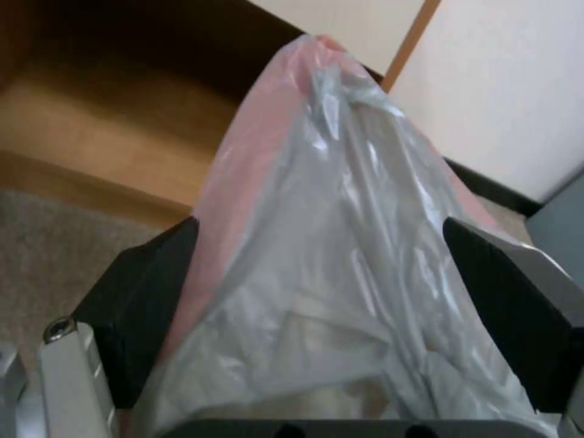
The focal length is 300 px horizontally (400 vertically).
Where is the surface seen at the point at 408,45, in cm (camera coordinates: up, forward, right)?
(10.8, 25.0, 9.7)

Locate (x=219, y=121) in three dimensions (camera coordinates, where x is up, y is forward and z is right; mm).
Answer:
(111, 466, -116)

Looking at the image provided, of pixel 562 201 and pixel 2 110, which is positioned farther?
pixel 562 201

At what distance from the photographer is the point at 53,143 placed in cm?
33.8

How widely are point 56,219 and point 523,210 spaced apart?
1.197 meters

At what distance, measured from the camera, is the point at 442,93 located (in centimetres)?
66.5

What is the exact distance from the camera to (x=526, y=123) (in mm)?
728

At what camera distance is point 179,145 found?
41.2cm

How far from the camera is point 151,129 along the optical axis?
1.326 ft

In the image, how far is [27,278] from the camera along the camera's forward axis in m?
0.325

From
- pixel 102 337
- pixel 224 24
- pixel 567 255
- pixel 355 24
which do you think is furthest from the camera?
pixel 567 255

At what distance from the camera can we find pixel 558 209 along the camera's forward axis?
88.1 centimetres

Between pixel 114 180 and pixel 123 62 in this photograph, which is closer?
pixel 114 180

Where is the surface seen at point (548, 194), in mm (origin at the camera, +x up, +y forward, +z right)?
(50, 912, 791)

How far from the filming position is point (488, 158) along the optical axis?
2.618 ft

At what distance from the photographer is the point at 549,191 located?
903mm

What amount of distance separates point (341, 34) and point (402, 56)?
5.8cm

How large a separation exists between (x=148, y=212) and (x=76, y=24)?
248 millimetres

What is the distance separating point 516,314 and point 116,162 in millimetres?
401

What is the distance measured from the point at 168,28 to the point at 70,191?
278 millimetres

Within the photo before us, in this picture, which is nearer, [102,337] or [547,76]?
[102,337]

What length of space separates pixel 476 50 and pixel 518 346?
67.2 cm

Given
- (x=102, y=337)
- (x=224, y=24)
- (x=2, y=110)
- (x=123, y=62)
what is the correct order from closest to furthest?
1. (x=102, y=337)
2. (x=2, y=110)
3. (x=123, y=62)
4. (x=224, y=24)
